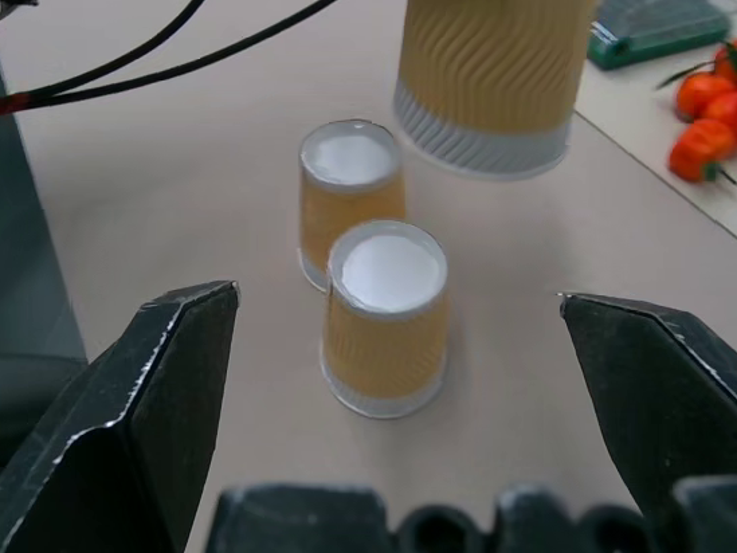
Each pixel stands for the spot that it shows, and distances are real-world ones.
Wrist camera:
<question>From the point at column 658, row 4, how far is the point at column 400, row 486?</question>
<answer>474 mm.</answer>
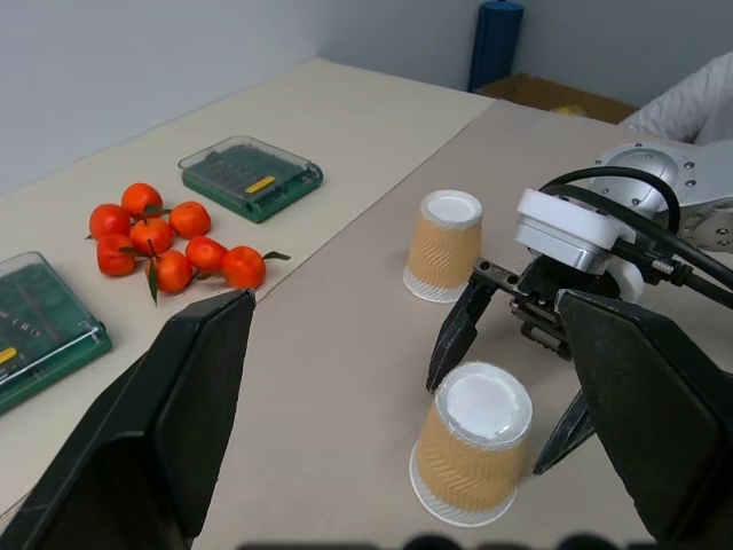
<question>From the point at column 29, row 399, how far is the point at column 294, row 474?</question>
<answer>212 mm.</answer>
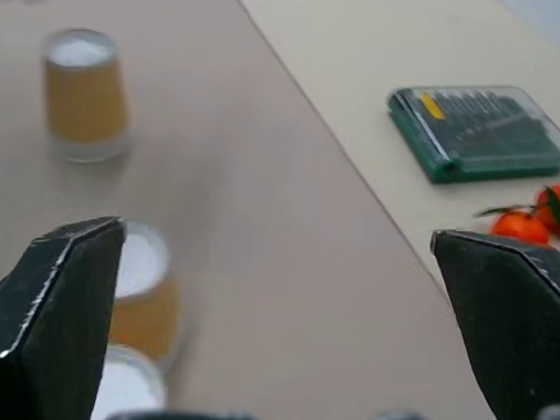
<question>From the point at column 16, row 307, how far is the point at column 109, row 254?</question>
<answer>31 mm.</answer>
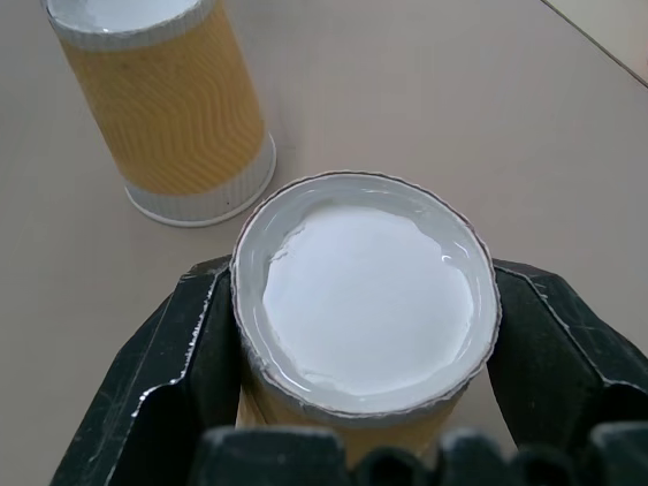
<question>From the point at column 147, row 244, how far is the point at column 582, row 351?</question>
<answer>157 mm.</answer>
